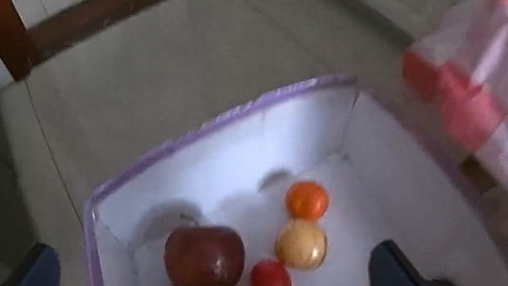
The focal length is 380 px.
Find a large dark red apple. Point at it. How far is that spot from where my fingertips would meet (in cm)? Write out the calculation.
Where the fingertips would meet: pixel (215, 239), depth ≈ 13.1 cm
Large dark red apple: pixel (203, 260), depth ≈ 26.6 cm
Forward = object depth - fingertip depth = 26.6 - 13.1 = 13.5 cm
Right of the fingertips ≈ -0.9 cm
Down from the fingertips ≈ 5.2 cm
Straight-line distance = √(forward² + right² + down²) = √(13.5² + (-0.9)² + 5.2²) = 14.5 cm
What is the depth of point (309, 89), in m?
0.281
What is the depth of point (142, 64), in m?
1.112
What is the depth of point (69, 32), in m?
1.236
